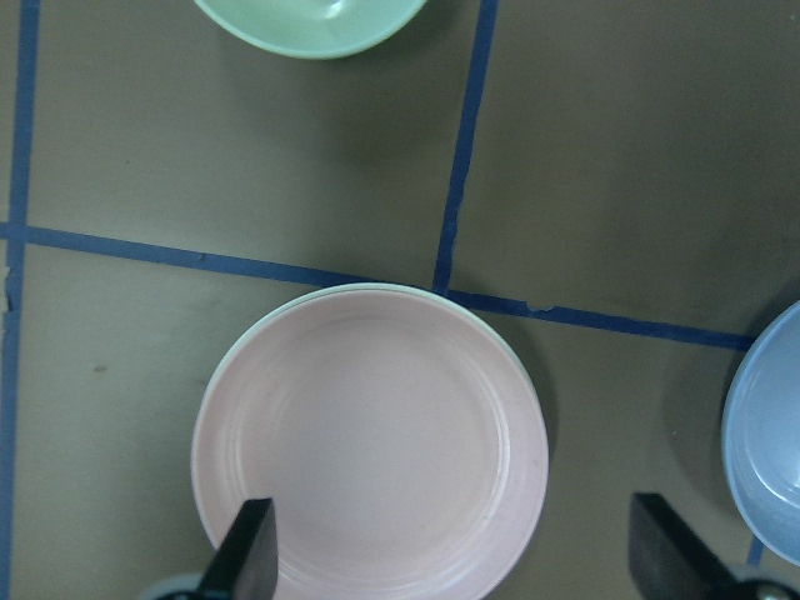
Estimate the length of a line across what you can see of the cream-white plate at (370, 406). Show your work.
True size ≈ 20.2 cm
Edge pixels: (193, 441), (546, 441)
Size in the image = 546 - 193 = 353 px
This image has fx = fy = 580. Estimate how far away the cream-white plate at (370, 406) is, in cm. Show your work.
Distance from the camera = focal length × true size / size in the image = 580 × 20.2 / 353 = 33.2 cm
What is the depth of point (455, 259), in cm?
34.9
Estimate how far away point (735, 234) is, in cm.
35.9
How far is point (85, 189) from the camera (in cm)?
32.8
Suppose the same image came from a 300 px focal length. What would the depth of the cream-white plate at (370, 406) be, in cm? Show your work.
Distance from the camera = focal length × true size / size in the image = 300 × 20.2 / 353 = 17.2 cm
